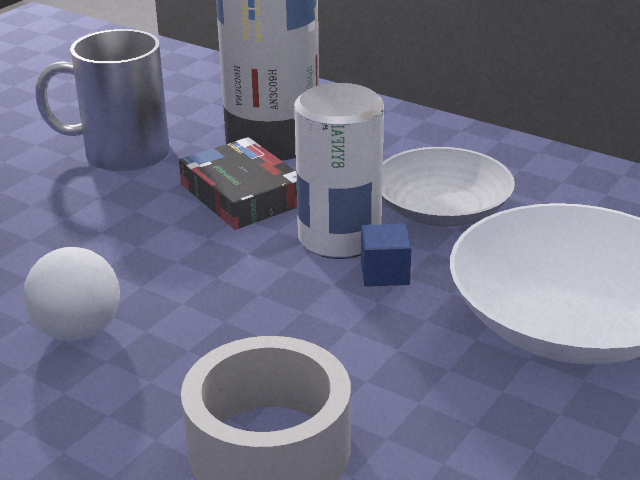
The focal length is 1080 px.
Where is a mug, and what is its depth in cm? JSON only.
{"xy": [114, 99], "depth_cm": 92.2}
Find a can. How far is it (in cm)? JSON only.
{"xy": [338, 167], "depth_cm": 78.8}
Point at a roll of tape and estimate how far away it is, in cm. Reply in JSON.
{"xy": [267, 385], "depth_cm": 68.3}
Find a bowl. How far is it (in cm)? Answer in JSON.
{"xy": [555, 280], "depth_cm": 79.9}
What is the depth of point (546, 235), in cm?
81.1
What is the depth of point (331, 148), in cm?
78.0
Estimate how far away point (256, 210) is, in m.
0.877
